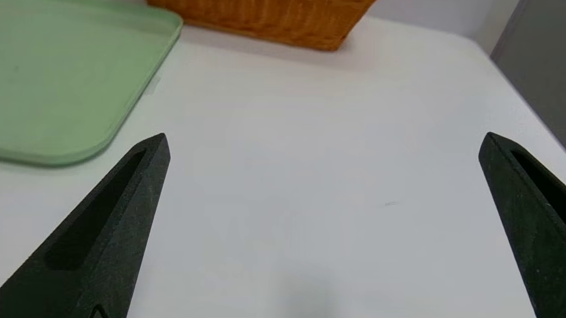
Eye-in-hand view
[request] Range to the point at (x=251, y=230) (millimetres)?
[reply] It's 250 mm away.
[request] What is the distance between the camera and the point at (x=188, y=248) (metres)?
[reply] About 0.231 m from the camera.
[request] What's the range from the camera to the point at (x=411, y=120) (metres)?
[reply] The camera is 0.389 m from the point at (x=411, y=120).
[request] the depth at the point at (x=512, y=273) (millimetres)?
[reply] Close to 257 mm.
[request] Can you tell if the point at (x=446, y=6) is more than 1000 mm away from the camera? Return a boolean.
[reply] false
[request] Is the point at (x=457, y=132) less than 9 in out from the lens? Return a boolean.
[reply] false
